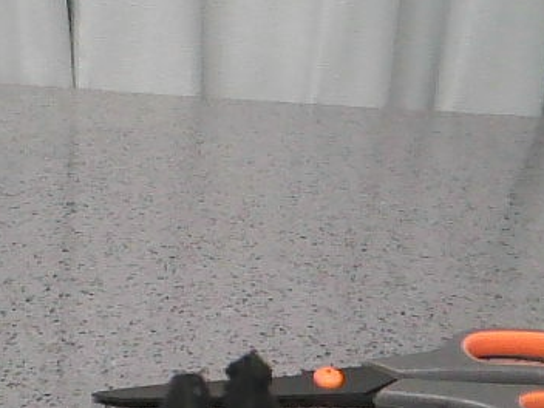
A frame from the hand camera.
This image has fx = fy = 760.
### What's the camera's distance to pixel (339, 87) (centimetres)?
About 63.1 cm from the camera.

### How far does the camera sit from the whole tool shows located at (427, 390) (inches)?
Its depth is about 10.5 in.

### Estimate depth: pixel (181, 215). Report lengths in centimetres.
The depth is 40.4 cm.

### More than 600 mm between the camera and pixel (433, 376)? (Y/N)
N

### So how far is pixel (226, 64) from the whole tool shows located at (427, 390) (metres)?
About 0.419 m.

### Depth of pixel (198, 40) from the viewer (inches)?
It's about 24.3 in away.

